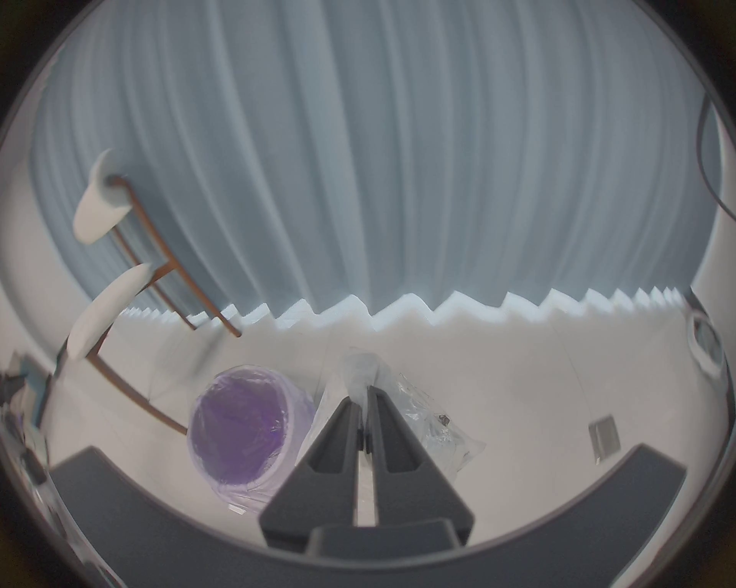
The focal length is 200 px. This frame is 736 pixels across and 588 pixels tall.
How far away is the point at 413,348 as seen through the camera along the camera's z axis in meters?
0.584

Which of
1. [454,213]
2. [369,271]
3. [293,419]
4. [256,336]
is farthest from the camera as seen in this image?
[256,336]

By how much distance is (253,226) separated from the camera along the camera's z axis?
52.9 centimetres

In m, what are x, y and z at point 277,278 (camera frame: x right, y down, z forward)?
(-0.314, -0.053, 0.660)

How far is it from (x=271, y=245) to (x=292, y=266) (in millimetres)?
126

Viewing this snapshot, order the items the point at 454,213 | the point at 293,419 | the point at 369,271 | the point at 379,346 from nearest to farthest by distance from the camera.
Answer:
1. the point at 293,419
2. the point at 454,213
3. the point at 369,271
4. the point at 379,346

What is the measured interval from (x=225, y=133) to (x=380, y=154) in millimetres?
412

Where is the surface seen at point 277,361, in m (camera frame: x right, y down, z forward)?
(-0.303, 0.228, 0.618)

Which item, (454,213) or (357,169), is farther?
(454,213)

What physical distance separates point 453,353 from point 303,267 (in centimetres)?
51.3

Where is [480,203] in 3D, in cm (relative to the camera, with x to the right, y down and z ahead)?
(29.2, -23.4, 44.1)

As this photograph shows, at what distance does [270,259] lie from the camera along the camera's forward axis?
610 mm

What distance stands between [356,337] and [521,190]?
24.58 inches

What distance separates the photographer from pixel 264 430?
36.7cm

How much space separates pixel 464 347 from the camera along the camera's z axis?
1.813ft

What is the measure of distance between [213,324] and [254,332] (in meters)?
0.285

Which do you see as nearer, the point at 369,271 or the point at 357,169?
the point at 357,169

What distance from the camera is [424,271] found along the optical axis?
58.6 cm

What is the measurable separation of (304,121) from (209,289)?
0.745 metres

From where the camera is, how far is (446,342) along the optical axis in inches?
22.82

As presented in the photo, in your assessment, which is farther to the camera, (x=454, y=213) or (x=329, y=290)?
(x=329, y=290)

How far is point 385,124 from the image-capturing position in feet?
1.117

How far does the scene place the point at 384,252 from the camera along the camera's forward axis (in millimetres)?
541
